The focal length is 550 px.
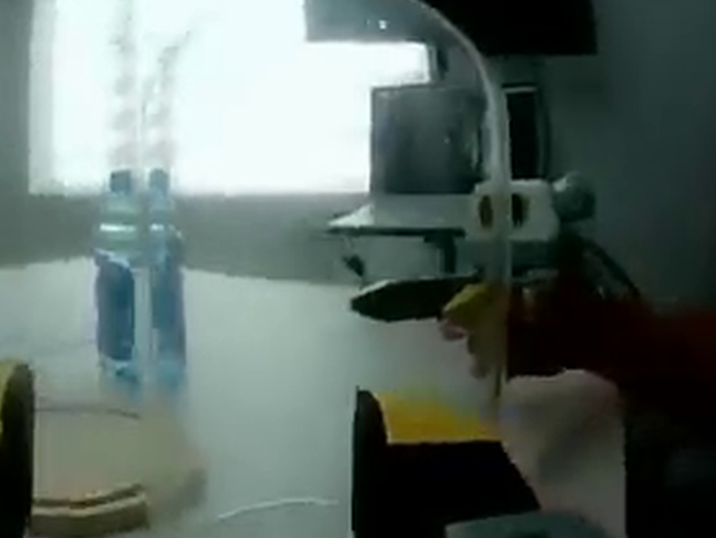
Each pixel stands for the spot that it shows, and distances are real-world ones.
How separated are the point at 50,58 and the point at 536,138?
76.77 inches

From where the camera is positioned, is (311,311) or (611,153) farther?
(611,153)

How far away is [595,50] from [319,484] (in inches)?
42.75

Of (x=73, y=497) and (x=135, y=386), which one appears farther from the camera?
(x=135, y=386)

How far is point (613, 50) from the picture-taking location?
112.5 cm

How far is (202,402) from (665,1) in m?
1.274

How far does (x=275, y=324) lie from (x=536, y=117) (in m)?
0.693

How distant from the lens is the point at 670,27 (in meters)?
1.059

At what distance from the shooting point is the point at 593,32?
105.9 centimetres

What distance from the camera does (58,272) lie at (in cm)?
104.4

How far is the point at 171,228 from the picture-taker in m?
0.513

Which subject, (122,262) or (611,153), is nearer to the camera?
(122,262)

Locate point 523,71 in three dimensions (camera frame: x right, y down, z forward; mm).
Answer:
(396, -420, 1156)

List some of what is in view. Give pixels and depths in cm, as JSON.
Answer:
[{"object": "pale disc", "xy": [104, 479], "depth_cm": 30.3}, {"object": "bottle", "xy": [120, 278], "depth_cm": 48.0}]

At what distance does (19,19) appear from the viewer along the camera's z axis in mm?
1967

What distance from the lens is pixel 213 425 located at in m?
0.446

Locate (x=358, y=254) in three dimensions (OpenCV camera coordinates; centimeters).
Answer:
(0.0, -2.7, 105.4)

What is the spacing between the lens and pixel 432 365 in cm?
59.1
